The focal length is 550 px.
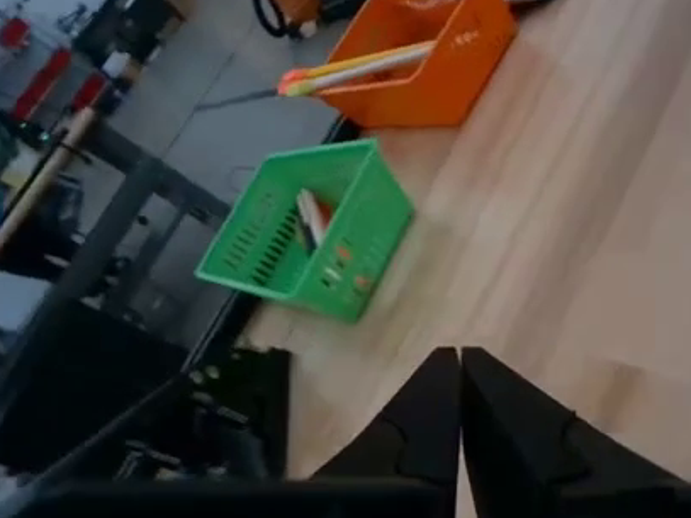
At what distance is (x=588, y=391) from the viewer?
0.214m

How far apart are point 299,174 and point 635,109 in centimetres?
24.7

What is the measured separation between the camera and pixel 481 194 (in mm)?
330

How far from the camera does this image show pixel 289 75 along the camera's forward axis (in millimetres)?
471

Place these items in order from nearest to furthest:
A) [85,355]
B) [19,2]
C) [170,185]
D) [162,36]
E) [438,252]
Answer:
[438,252] < [85,355] < [170,185] < [19,2] < [162,36]

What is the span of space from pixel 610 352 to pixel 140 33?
15.788ft

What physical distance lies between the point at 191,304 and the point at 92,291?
441mm

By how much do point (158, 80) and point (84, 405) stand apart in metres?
3.171

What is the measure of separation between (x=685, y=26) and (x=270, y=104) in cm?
338.9

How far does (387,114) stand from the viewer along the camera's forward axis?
1.385ft

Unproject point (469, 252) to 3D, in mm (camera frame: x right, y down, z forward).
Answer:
(72, -4, 311)

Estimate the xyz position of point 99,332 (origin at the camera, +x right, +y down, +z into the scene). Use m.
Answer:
(-0.890, 0.270, 2.120)

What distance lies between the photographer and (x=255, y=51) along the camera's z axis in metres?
4.405

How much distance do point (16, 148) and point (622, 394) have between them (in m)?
3.361

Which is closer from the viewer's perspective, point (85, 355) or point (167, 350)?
point (85, 355)

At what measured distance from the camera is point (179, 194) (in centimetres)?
288.8

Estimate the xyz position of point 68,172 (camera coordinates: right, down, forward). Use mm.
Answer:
(-1307, -409, 2817)

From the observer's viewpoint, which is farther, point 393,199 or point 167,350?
point 167,350

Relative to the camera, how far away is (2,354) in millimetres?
2487

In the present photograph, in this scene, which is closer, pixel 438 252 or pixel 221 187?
pixel 438 252

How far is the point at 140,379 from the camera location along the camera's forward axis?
2164 millimetres

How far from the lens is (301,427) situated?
338 mm

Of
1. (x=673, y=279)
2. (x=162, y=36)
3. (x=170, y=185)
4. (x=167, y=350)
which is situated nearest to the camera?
(x=673, y=279)
